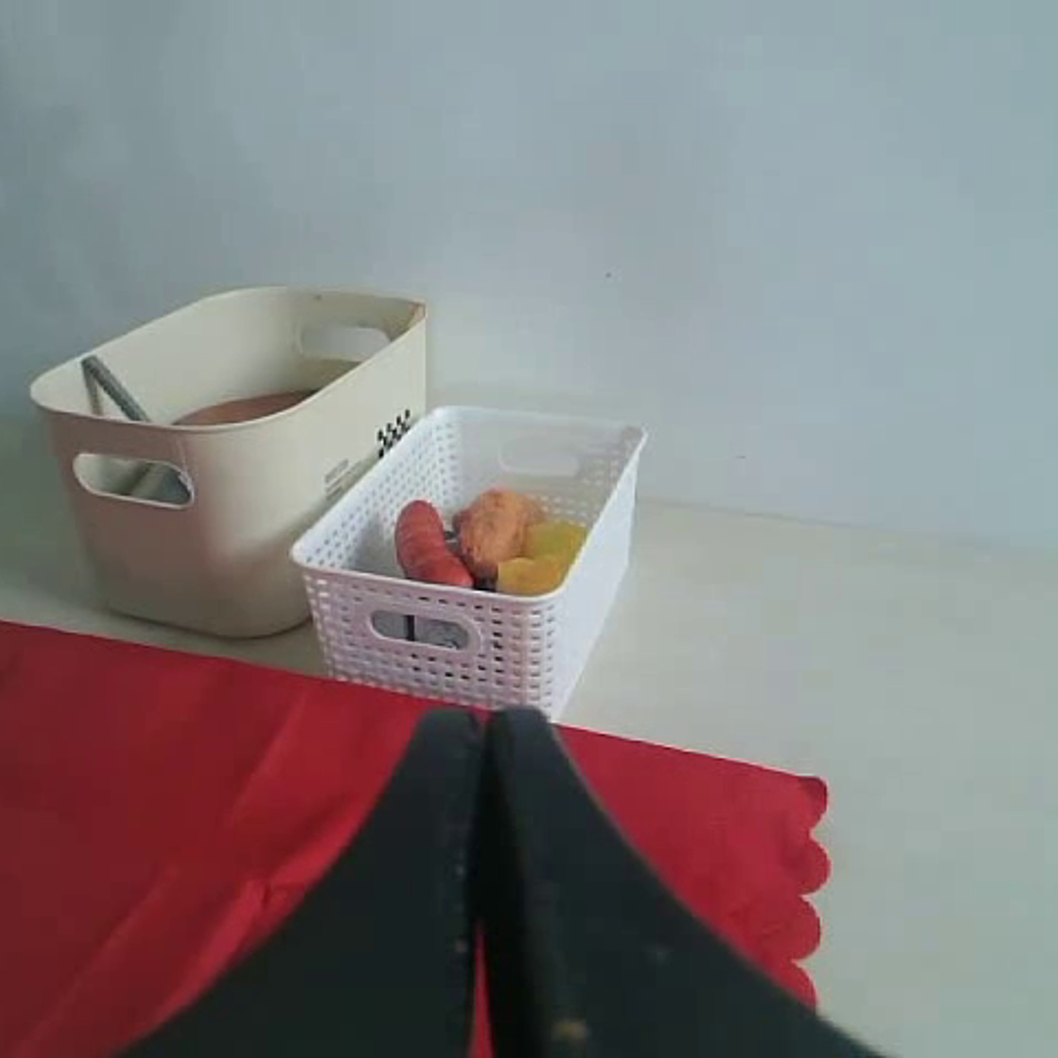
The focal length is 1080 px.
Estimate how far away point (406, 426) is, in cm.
72.3
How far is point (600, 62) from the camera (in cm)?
65.3
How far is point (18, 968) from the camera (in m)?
0.440
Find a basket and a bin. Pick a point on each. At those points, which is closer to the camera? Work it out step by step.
Basket: at (481, 629), depth ≈ 52.6 cm
Bin: at (241, 532), depth ≈ 60.3 cm
Compare the depths: 52.6 < 60.3
Closer: basket
